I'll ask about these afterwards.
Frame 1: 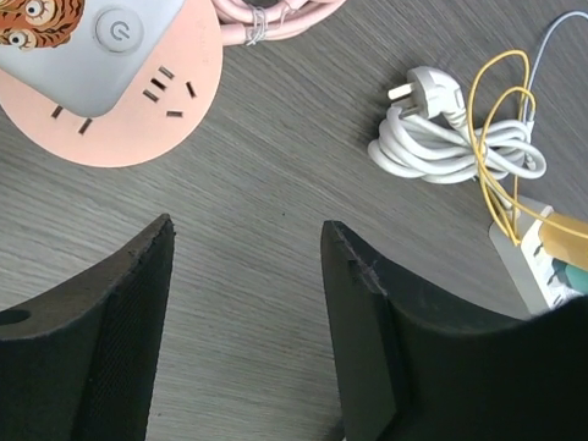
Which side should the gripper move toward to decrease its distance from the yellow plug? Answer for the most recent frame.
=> right
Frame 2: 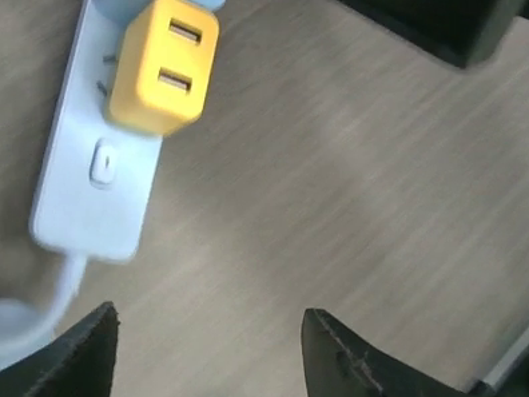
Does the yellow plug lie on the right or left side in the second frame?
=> left
